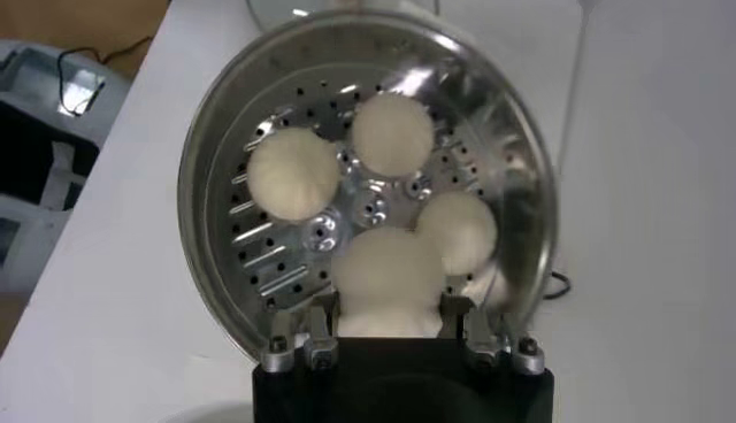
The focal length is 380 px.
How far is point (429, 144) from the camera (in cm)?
33.7
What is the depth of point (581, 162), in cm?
56.0
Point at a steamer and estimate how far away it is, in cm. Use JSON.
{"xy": [200, 206], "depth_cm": 28.2}
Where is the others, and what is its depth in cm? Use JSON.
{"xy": [293, 172], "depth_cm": 28.8}
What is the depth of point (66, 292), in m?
0.401
